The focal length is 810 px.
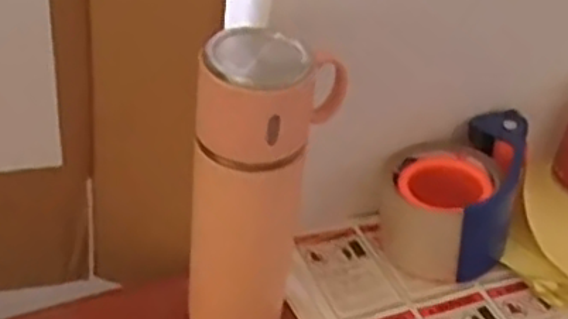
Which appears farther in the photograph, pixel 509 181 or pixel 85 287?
pixel 85 287

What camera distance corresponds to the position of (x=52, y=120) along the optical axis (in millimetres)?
597

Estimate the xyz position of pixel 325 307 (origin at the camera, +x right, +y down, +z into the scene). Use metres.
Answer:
(0.031, 0.109, 0.598)

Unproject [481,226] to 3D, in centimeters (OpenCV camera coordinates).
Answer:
(14.8, 5.0, 61.5)

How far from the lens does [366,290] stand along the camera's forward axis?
61.9 centimetres

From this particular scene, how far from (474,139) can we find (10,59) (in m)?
0.37

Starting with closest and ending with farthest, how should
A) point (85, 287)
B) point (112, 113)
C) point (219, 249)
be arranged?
point (219, 249)
point (112, 113)
point (85, 287)

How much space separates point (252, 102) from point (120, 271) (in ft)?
1.00

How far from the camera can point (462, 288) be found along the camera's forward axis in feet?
2.06

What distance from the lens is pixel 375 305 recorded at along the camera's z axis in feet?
1.99

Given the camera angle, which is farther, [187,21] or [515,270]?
[515,270]

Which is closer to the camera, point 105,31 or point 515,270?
point 105,31

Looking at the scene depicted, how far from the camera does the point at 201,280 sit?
0.55 m

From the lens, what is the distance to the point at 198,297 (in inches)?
21.89

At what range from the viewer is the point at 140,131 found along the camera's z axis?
621 mm

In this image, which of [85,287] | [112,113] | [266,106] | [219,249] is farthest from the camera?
[85,287]

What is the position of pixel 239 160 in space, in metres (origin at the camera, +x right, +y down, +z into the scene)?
(-0.026, 0.000, 0.467)

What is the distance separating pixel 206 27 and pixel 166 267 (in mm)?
237

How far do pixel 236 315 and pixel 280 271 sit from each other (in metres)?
0.05

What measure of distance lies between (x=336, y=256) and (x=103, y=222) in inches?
7.57

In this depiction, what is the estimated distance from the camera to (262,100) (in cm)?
44.0

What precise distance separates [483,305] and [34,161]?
35.7 cm

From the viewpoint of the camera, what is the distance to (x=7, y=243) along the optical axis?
25.37 inches
